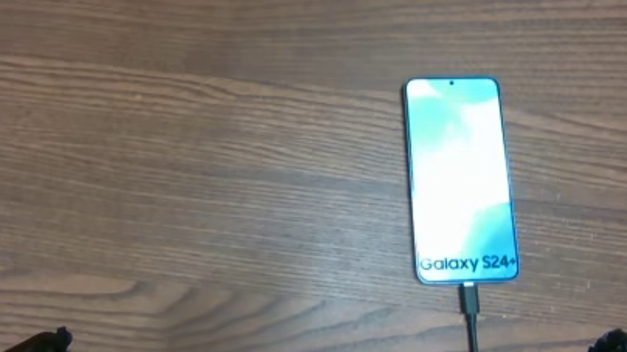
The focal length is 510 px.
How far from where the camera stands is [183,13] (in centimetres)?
41.0

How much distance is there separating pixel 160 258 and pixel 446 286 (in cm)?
20.9

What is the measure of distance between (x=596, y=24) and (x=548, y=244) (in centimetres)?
19.4

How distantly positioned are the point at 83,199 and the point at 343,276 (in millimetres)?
201

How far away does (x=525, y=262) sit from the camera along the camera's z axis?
37.3 cm

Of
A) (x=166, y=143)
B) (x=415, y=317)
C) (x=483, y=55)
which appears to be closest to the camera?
(x=415, y=317)

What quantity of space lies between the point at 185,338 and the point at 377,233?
157mm

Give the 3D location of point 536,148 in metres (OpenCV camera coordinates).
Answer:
(0.175, -0.022, 0.394)

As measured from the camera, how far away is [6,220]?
14.45 inches

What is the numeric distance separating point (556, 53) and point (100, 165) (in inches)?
14.72

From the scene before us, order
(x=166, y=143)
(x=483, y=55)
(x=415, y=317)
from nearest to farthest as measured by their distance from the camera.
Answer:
(x=415, y=317) → (x=166, y=143) → (x=483, y=55)

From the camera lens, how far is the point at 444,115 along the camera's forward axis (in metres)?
0.390

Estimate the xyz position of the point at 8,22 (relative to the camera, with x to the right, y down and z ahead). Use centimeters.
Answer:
(-24.5, -12.3, 40.4)

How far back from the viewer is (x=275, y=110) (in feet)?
1.291

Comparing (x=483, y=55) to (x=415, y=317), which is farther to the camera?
(x=483, y=55)

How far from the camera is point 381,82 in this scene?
40.2 cm

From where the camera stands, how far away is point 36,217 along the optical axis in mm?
368

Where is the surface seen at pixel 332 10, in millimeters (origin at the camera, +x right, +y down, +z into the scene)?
(16, -136, 416)

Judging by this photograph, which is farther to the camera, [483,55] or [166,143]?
[483,55]

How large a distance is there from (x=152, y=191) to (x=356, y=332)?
0.595 feet

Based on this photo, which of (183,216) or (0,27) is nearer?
(183,216)

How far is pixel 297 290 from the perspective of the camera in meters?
0.363

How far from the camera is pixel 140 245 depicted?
0.366 metres
